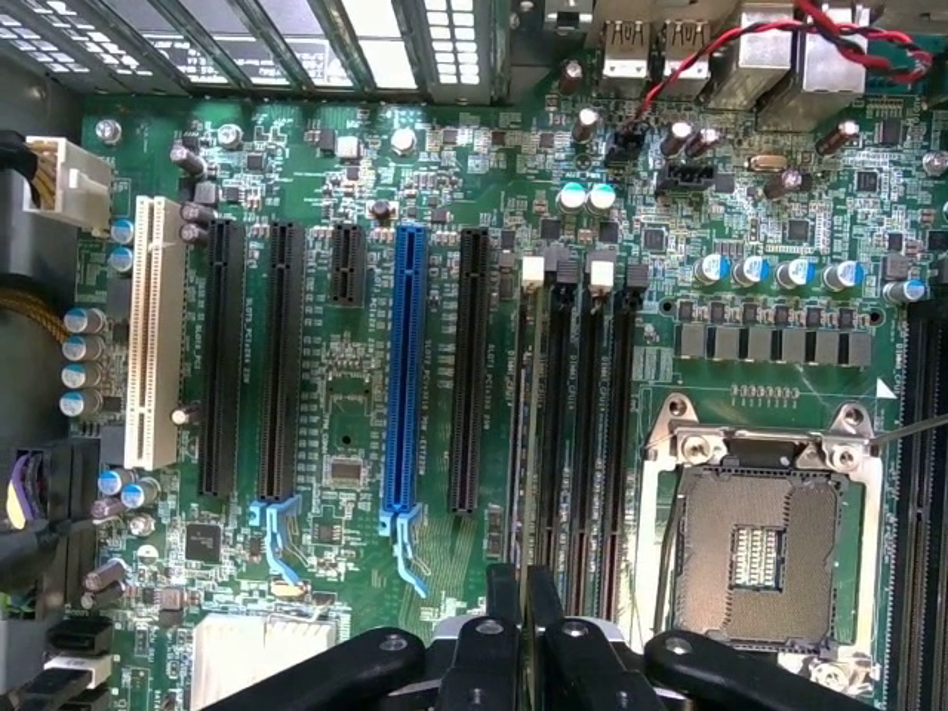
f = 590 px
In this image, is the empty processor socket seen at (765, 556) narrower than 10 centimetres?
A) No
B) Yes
B
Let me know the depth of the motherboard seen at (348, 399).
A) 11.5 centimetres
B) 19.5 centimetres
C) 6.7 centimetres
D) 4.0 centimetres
B
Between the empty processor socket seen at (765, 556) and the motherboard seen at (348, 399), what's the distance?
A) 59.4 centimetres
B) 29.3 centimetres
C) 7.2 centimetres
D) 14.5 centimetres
D
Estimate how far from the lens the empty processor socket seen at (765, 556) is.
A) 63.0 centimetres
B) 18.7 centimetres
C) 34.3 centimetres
B
